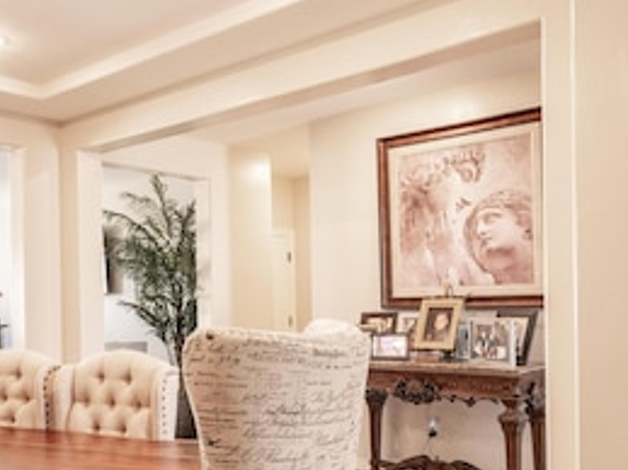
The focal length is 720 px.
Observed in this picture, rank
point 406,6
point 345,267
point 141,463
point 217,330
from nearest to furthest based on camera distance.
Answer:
point 217,330
point 141,463
point 406,6
point 345,267

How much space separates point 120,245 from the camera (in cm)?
641

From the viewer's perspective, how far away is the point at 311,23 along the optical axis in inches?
130

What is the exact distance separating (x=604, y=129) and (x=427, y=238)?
2.33 meters

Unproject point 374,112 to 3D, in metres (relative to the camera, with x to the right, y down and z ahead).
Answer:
(0.39, -0.81, 5.00)

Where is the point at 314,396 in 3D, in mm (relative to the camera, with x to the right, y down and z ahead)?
(-3, 322, 1402)

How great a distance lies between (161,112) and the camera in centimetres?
420

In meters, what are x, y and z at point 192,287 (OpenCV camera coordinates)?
(-1.04, 0.45, 6.00)

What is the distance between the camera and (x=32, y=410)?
2.84 metres

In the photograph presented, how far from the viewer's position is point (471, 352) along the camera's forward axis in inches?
166

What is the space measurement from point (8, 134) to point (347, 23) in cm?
243

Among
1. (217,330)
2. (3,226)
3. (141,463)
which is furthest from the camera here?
(3,226)

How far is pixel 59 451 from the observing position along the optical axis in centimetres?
229

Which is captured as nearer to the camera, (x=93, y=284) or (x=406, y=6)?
(x=406, y=6)

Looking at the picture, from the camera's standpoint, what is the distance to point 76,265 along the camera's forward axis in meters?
4.68

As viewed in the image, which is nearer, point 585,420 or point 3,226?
point 585,420

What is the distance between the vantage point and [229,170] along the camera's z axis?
6.21 m

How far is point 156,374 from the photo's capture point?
2673 mm

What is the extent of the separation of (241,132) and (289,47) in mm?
2094

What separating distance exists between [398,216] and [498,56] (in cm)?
115

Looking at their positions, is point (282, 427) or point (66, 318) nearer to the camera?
point (282, 427)

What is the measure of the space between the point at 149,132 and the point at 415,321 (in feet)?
6.58

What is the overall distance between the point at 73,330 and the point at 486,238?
8.89 feet
